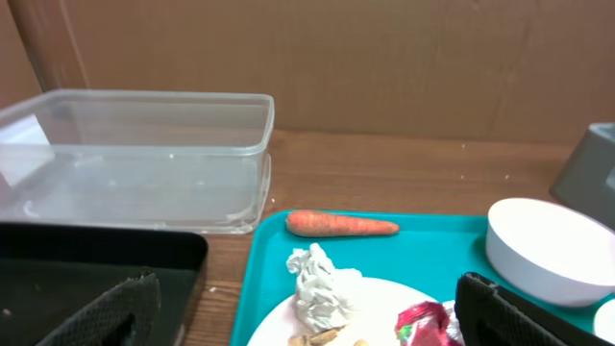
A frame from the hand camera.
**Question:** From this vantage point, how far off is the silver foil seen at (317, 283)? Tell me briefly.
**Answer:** About 9.3 inches.

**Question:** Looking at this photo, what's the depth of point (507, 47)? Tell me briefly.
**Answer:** 20.9 inches from the camera.

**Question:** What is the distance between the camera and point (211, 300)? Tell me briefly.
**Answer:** Roughly 11.0 inches from the viewpoint.

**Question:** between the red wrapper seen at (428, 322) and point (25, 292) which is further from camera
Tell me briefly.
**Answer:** point (25, 292)

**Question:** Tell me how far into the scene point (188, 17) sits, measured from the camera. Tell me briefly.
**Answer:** Close to 20.7 inches.

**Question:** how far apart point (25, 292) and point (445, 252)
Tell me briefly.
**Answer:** I get 16.0 inches.

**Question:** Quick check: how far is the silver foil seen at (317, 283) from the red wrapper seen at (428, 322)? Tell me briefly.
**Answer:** Straight line: 3.5 inches.

